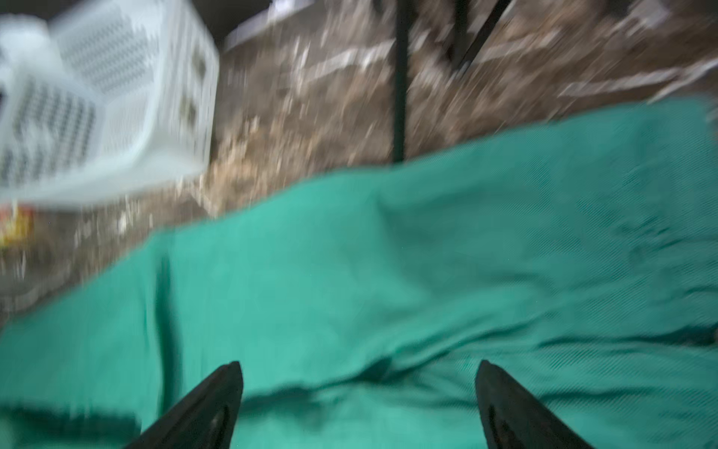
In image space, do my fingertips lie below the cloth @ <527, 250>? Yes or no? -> Yes
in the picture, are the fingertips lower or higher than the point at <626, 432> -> Higher
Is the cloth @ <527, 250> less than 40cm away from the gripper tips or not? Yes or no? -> Yes
